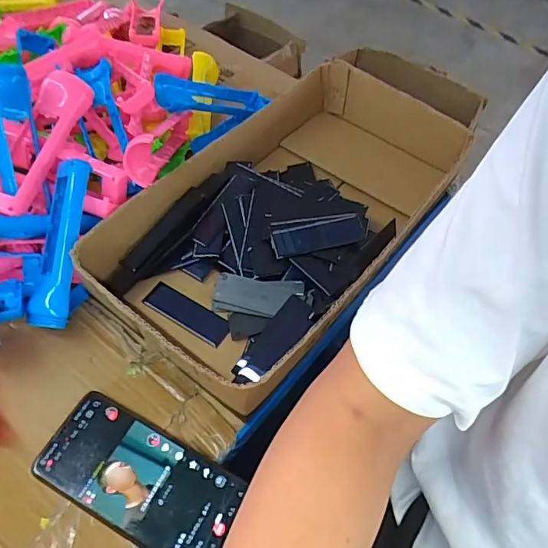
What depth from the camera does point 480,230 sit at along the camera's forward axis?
23.7cm

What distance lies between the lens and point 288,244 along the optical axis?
0.478m

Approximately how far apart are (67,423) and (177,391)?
0.095 m

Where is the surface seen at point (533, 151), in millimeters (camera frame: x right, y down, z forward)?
(116, -55, 216)

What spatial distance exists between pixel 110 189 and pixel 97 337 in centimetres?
14.7

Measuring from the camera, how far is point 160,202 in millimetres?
507

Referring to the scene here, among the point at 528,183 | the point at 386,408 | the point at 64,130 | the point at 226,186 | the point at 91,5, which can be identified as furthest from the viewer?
the point at 91,5

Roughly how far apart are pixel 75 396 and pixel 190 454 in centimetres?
12.5

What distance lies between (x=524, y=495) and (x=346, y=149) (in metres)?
0.477

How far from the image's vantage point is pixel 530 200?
0.218 m

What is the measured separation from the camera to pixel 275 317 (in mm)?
454

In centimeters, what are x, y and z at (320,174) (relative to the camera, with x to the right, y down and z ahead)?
(5.9, -12.6, 60.9)

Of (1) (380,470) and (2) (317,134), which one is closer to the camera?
(1) (380,470)

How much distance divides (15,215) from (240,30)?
1.068 metres

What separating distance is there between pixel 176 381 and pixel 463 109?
1.101m

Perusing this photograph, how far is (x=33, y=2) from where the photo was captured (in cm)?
80.9

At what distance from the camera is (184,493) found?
0.381 metres

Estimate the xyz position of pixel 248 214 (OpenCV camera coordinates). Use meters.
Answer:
(-0.026, -0.060, 0.492)

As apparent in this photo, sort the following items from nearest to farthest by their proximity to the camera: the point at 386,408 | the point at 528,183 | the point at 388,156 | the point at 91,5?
the point at 528,183 → the point at 386,408 → the point at 388,156 → the point at 91,5

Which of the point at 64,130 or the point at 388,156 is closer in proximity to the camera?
the point at 64,130

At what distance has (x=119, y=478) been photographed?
15.08 inches

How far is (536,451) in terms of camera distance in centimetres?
27.7

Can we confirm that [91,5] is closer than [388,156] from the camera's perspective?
No
